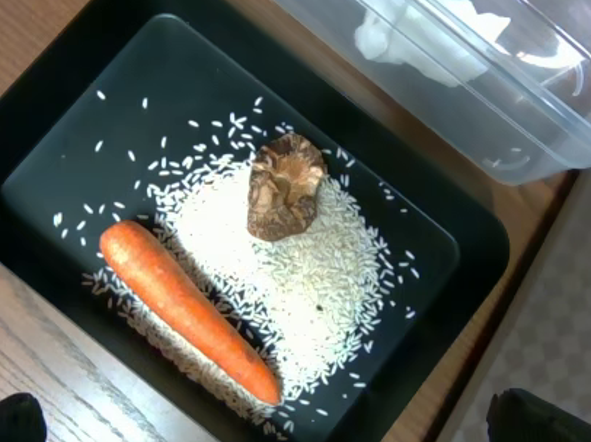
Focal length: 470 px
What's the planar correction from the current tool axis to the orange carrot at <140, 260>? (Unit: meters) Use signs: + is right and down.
-0.069, 0.046
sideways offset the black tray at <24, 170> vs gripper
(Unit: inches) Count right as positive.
-5.8
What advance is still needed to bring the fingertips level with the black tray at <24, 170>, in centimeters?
20.5
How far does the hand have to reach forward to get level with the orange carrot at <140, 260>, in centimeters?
15.5
